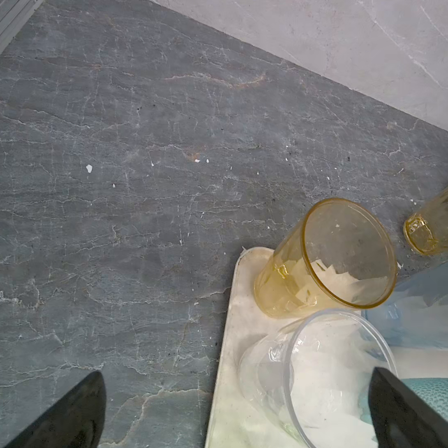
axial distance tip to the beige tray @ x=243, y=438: 0.091 m
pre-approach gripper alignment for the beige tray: right 0.005 m, down 0.195 m
